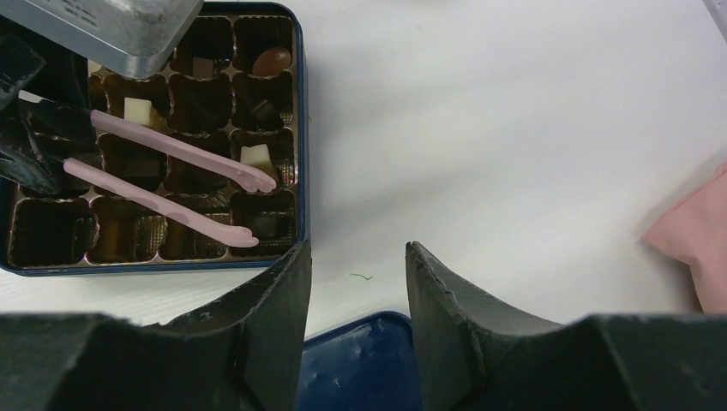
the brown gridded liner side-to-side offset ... 0.201m to the left
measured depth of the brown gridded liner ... 0.269m
